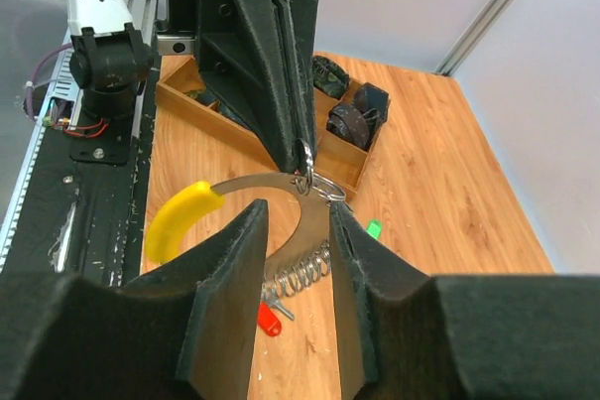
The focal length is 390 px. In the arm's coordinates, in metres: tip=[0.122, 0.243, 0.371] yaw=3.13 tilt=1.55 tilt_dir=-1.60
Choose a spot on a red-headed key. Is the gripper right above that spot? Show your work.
Red-headed key: pixel (270, 323)
Going straight down, the gripper lands at: (185, 373)
Offset right in the image ≈ 0.088 m
Offset up in the image ≈ 0.061 m
Image right, in the arm's axes = (cos(yaw), sin(yaw)) = (cos(3.13), sin(3.13)) = (-1.000, 0.012)
Image up, in the arm's axes = (-sin(yaw), cos(yaw)) = (-0.012, -1.000)
Move = offset right * image right + offset up * image up = 0.088 * (-1.000, 0.012) + 0.061 * (-0.012, -1.000) = (-0.089, -0.060) m
New position = tip + move = (0.122, 0.243) + (-0.089, -0.060) = (0.033, 0.183) m
Distance to move = sqrt((-0.089)^2 + (-0.060)^2) = 0.107 m
Lined up (within 0.02 m)? 0.107 >= 0.02, so no
